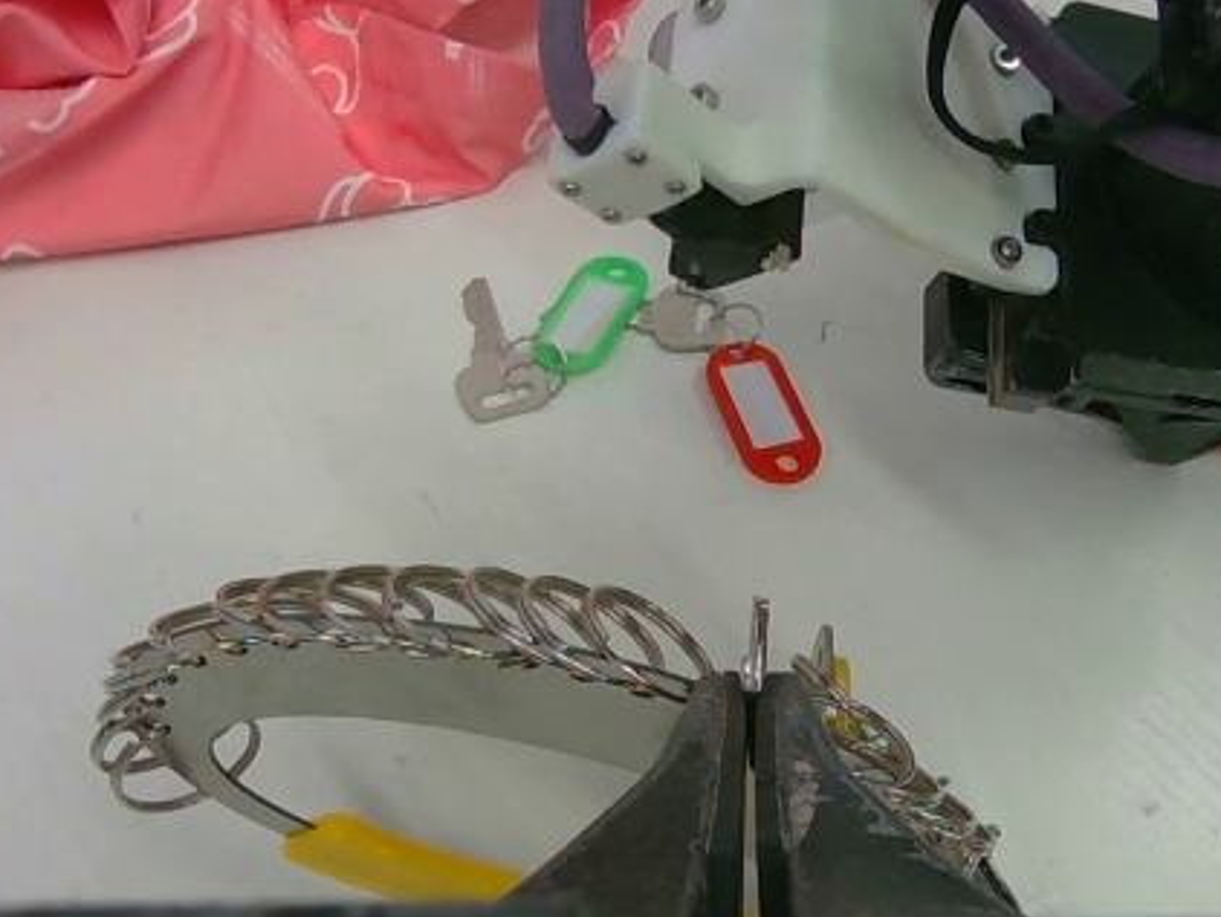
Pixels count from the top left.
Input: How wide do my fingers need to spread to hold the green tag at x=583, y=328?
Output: 0.9 inches
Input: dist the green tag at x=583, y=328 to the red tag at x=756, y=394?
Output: 2.1 inches
